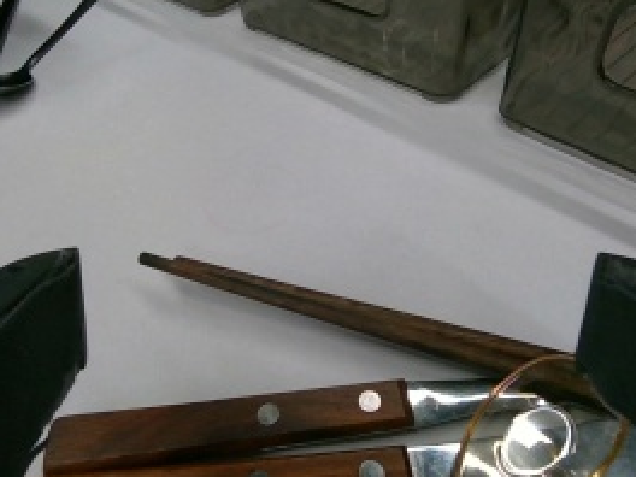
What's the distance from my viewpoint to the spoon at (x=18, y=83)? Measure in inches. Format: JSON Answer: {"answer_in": 10.9}
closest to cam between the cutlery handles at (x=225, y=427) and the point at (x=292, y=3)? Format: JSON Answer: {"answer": "cutlery handles at (x=225, y=427)"}
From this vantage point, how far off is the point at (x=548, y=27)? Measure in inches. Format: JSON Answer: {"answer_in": 7.4}
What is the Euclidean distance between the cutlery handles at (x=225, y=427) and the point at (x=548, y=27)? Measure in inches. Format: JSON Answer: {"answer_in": 6.6}
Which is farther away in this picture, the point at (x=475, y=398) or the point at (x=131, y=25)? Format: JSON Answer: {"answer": "point at (x=131, y=25)"}
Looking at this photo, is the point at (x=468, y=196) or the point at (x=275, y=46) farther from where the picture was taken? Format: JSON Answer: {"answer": "point at (x=275, y=46)"}
